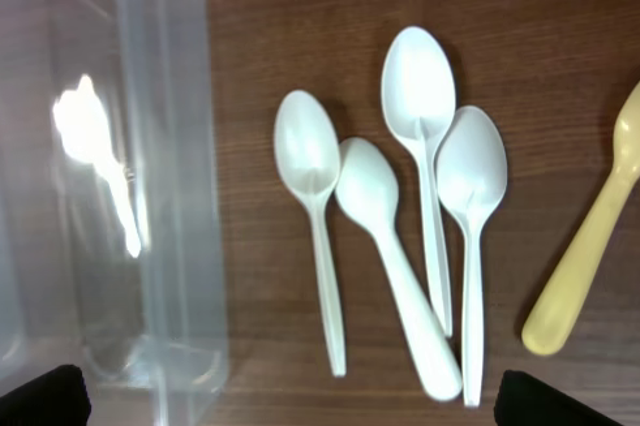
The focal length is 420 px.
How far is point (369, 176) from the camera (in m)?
0.233
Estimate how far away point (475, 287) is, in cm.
23.4
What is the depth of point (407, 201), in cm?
23.9
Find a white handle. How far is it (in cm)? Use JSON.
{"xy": [432, 356], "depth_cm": 23.9}
